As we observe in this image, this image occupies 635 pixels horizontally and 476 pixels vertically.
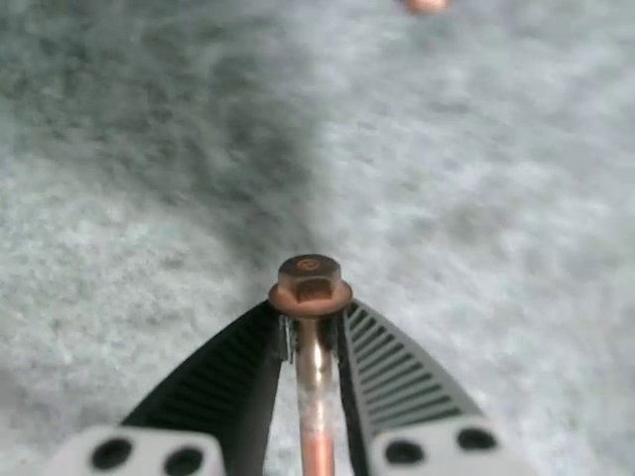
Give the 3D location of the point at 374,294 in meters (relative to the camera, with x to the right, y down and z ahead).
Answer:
(0.018, 0.018, 0.139)

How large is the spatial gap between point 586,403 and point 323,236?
4.73 inches

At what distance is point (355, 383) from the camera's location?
91mm

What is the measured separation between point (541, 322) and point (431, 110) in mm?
81

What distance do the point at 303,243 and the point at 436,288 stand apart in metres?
0.043

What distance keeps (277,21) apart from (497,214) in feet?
0.237

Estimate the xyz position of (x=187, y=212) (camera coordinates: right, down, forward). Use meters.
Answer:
(-0.037, -0.007, 0.126)

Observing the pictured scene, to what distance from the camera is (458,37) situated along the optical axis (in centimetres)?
9.2

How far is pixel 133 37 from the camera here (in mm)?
98

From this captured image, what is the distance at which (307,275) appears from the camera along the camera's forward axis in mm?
112

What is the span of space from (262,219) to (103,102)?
0.159 ft

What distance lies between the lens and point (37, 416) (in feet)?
0.676

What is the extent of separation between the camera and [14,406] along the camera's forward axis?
7.92 inches

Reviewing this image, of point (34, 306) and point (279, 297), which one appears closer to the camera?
point (279, 297)

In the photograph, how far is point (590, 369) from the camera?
0.500ft

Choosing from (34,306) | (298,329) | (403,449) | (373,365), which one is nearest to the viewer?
(403,449)

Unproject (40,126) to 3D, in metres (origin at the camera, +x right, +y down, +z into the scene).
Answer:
(-0.070, -0.028, 0.113)

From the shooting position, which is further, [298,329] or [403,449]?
[298,329]

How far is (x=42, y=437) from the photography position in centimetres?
21.9

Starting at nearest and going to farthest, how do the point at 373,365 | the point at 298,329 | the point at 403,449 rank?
the point at 403,449 < the point at 373,365 < the point at 298,329

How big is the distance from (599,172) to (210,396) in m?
0.103

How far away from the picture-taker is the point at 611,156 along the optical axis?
4.15 inches

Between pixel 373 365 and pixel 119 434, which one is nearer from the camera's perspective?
pixel 119 434
